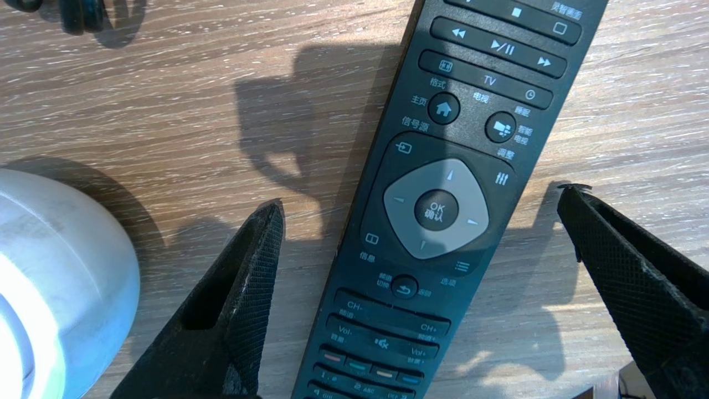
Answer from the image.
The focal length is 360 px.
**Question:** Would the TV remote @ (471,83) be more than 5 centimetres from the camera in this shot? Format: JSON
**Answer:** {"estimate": true}

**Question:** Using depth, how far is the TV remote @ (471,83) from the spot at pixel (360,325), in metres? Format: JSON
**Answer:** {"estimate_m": 0.088}

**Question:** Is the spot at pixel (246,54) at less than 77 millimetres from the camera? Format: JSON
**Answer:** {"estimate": false}

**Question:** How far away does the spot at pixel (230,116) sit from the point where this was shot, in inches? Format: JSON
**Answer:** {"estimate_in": 5.2}

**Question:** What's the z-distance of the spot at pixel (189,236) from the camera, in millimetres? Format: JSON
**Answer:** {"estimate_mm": 147}

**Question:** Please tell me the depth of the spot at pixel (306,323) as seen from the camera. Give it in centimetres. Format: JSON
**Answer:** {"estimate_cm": 15.5}

